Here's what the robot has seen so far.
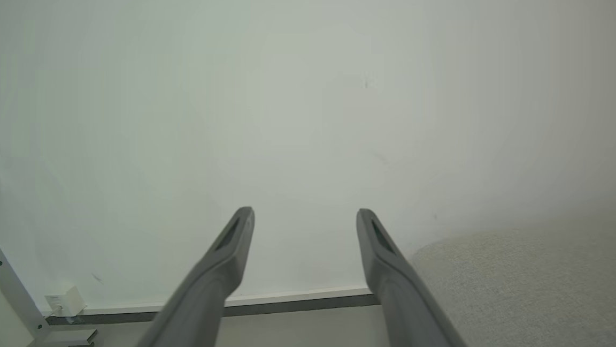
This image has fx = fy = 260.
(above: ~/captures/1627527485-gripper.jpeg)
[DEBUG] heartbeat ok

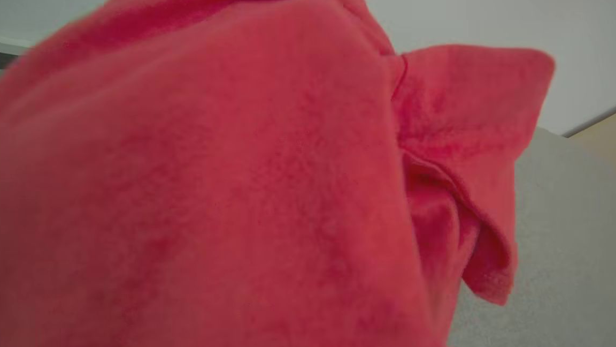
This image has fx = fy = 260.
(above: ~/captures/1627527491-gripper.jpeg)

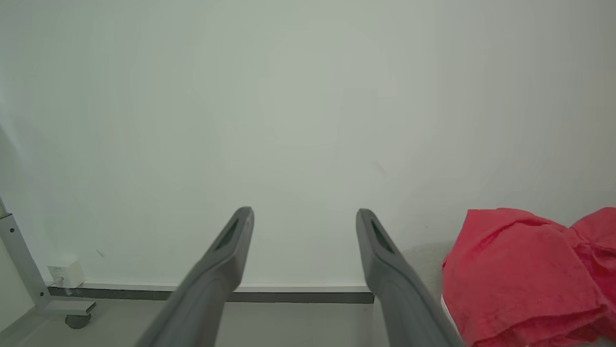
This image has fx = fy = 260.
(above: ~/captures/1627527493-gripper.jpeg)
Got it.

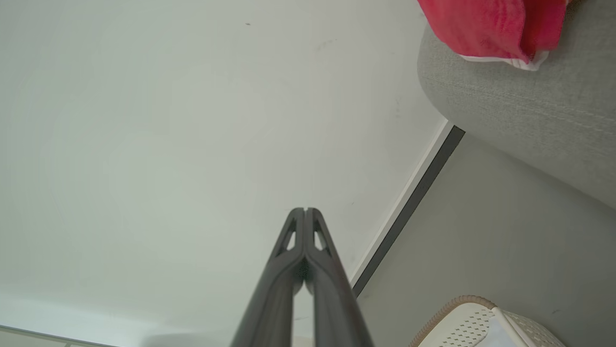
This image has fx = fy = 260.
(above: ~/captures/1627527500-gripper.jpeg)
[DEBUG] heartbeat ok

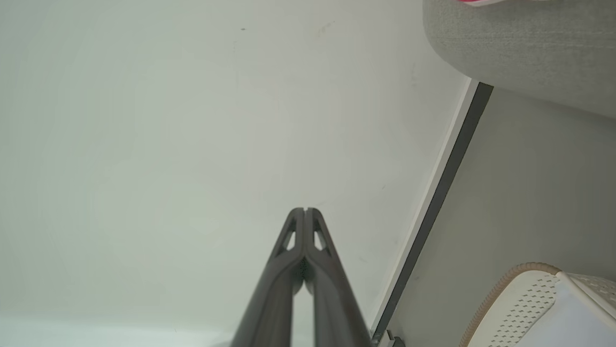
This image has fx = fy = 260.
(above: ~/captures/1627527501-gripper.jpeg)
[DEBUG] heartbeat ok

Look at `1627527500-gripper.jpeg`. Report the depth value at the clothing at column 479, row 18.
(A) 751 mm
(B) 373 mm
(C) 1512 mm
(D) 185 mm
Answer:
(D) 185 mm
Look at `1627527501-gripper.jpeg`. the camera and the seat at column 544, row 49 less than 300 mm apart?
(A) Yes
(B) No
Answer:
(A) Yes
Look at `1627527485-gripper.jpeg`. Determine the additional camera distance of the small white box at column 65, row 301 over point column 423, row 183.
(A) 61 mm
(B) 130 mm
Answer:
(B) 130 mm
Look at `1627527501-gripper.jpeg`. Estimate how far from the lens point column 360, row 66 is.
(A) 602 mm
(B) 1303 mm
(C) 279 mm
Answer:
(A) 602 mm
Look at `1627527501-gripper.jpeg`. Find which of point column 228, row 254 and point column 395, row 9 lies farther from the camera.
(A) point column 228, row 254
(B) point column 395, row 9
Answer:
(A) point column 228, row 254
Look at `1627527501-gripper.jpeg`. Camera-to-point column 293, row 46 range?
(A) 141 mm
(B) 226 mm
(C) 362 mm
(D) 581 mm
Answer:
(D) 581 mm
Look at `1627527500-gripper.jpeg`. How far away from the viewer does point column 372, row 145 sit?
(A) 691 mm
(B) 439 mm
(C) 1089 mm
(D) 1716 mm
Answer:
(A) 691 mm
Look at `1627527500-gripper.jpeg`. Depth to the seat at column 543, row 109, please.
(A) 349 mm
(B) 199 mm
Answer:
(B) 199 mm
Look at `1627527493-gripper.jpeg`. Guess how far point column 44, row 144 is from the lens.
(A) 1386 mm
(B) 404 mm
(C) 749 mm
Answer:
(C) 749 mm
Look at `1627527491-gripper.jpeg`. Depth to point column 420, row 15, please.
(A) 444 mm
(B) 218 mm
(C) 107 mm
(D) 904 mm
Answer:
(A) 444 mm
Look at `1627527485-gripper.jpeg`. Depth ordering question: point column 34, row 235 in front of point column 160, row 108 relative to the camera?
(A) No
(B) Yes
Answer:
(A) No
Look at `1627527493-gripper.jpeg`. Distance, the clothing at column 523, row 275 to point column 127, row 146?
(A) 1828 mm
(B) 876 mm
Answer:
(B) 876 mm
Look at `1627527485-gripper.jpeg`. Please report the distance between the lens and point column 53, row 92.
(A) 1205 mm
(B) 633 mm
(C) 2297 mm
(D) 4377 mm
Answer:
(B) 633 mm
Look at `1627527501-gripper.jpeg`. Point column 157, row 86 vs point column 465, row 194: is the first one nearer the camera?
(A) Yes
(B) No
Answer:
(A) Yes
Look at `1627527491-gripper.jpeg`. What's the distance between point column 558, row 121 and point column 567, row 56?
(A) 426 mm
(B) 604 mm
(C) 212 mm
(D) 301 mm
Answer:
(C) 212 mm
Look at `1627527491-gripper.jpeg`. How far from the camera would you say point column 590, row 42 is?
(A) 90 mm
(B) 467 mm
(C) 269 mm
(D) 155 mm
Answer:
(B) 467 mm
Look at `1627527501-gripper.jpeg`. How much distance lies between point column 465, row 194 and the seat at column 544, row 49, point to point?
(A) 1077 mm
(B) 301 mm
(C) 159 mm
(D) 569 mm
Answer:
(D) 569 mm
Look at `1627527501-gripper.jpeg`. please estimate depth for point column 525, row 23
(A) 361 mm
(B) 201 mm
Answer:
(B) 201 mm
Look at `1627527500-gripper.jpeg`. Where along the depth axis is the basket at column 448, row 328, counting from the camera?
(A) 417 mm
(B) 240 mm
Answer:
(A) 417 mm
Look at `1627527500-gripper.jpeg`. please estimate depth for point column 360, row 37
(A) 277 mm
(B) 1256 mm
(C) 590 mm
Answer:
(C) 590 mm
